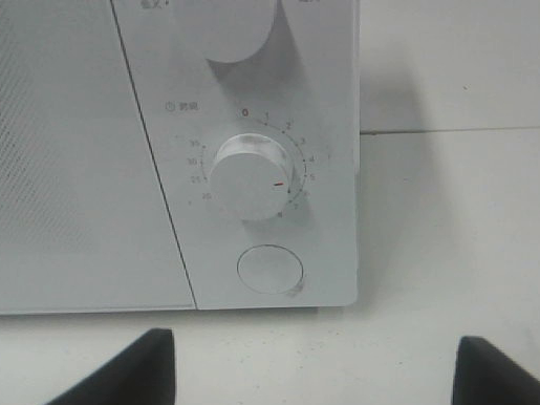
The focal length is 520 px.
Q1. State the gripper-frame displacement from the fingertips to the knob located at column 251, row 177. (Unit: centimeters) Round it. Answer in a sentence.
A1. From the current fingertip position, the knob located at column 251, row 177 is reached by moving 3cm left, 1cm up and 12cm forward.

Q2. Report the distance the microwave located at column 171, row 141 lies ahead of the fingertips along the gripper's heading. (Unit: centimeters) Round it. Answer in a sentence.
A2. Moving straight along its axis, the tool tip reaches the level of the microwave located at column 171, row 141 after 14cm.

Q3. Find how much the microwave located at column 171, row 141 is above or below the end effector axis, per the wrist camera. (Unit: centimeters) Round it. Answer in a sentence.
A3. For the arm to point straight at the microwave located at column 171, row 141, its up/down shift in the gripper's own frame is 3cm up.

